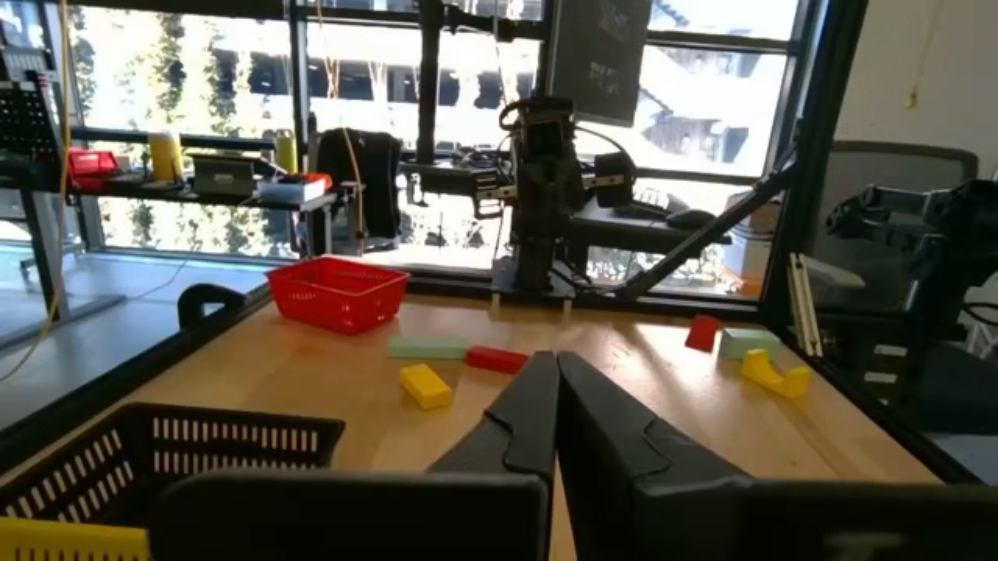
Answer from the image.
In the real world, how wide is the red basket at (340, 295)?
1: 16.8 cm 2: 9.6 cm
1
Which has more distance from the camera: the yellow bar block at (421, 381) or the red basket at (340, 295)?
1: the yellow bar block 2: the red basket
2
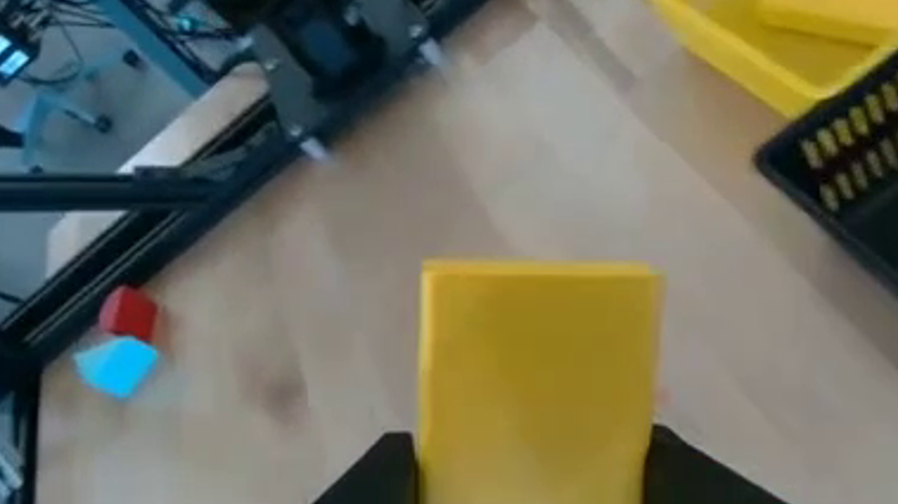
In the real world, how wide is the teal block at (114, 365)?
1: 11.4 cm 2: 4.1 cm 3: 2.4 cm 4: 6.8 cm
2
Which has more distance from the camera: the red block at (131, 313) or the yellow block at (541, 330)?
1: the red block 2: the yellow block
1
